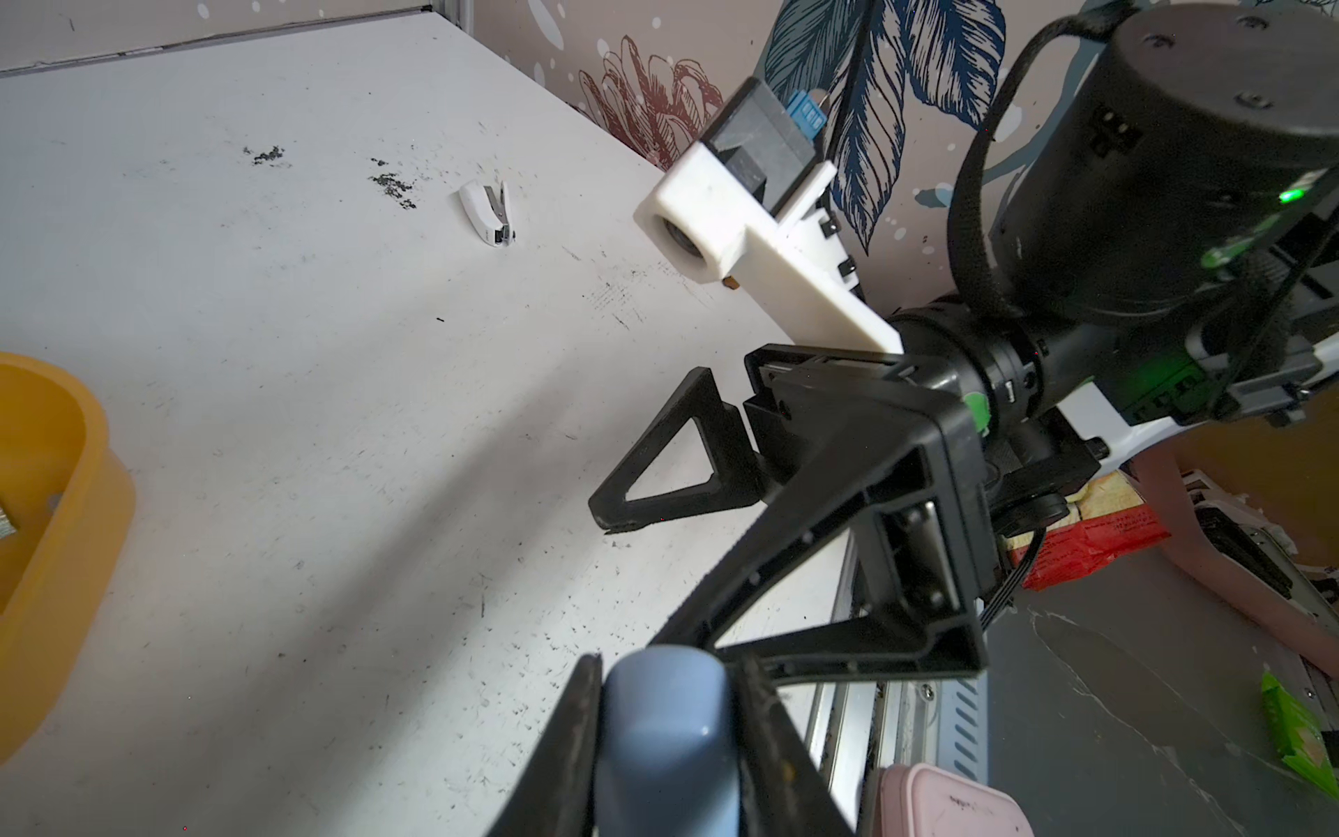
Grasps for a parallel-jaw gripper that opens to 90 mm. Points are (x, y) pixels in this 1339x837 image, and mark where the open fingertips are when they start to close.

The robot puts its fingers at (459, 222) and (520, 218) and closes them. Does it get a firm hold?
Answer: Yes

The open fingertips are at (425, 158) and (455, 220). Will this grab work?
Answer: No

